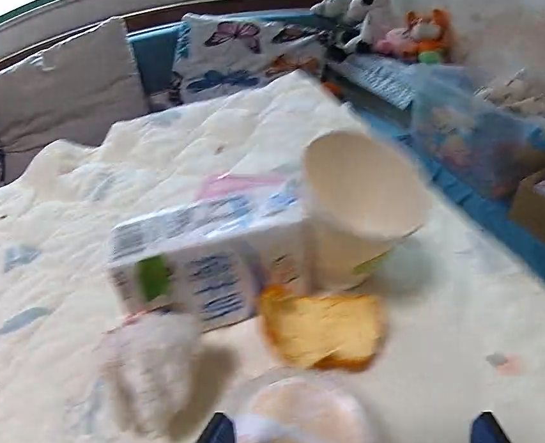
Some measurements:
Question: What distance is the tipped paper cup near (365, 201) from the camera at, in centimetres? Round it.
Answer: 21 centimetres

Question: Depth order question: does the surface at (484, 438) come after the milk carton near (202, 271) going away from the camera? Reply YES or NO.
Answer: NO

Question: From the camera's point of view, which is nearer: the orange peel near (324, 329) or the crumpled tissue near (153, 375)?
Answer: The crumpled tissue

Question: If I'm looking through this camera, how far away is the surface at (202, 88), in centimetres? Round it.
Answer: 140 centimetres

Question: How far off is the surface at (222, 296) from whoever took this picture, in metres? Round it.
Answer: 0.22 metres

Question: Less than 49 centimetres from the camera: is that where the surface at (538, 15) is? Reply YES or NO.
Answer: NO

